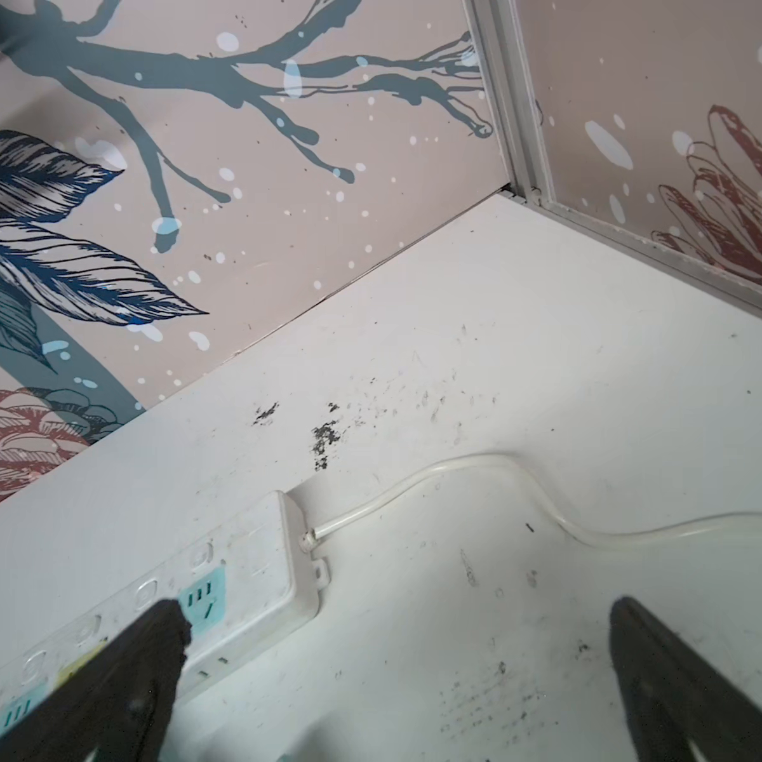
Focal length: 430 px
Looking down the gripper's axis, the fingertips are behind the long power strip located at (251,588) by 10.4 centimetres.
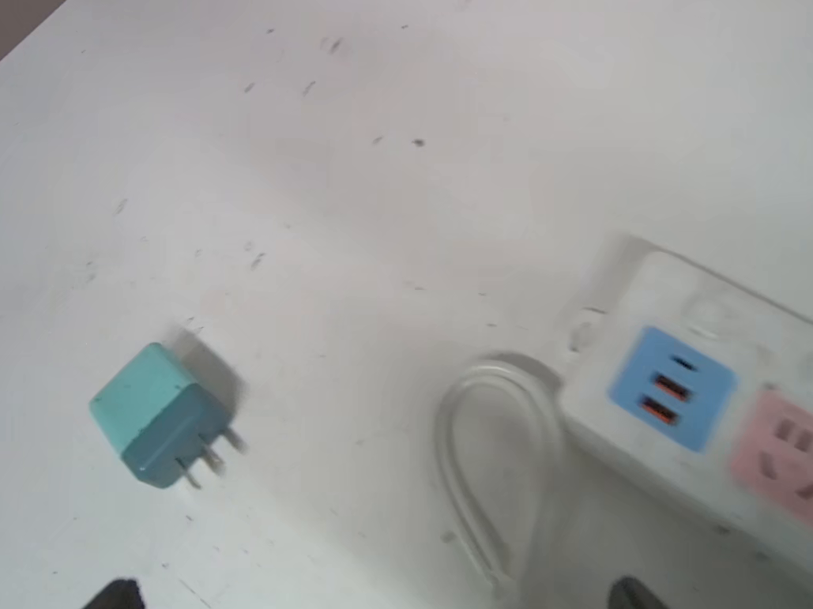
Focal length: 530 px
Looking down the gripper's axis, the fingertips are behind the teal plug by 11.9 centimetres.
